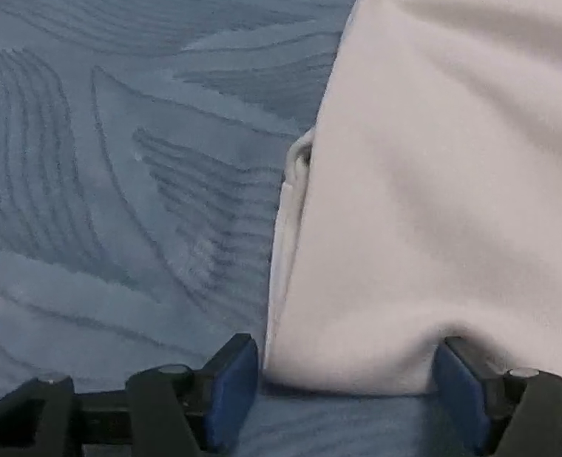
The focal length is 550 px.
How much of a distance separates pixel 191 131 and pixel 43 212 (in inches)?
2.48

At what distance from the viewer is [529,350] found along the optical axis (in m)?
0.14

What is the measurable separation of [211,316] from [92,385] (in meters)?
0.04

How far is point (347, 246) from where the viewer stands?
157 millimetres

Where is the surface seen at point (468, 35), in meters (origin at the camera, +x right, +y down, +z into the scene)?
(0.081, -0.086, 0.224)

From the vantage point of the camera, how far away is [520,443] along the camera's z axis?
0.07m

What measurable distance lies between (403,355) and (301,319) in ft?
0.10

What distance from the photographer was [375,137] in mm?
178

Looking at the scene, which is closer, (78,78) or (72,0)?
(78,78)

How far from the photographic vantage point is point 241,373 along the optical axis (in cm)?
12.7

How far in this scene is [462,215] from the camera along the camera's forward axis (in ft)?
0.53

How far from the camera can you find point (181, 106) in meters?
0.21

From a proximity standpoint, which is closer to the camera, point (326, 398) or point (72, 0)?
point (326, 398)

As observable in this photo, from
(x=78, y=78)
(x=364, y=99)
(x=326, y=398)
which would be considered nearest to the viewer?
(x=326, y=398)

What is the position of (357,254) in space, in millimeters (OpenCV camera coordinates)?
(22, 7, 156)

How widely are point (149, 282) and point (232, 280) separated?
26 mm

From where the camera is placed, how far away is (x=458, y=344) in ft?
0.44

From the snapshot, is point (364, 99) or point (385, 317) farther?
point (364, 99)

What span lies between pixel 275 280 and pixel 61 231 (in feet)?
0.25

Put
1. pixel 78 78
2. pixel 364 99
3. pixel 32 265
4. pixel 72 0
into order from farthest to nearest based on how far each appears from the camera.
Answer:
pixel 72 0 > pixel 78 78 > pixel 364 99 > pixel 32 265

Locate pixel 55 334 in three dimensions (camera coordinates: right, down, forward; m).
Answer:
(-0.068, 0.032, 0.155)

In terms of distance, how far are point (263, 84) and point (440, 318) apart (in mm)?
125

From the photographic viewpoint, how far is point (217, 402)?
0.11m
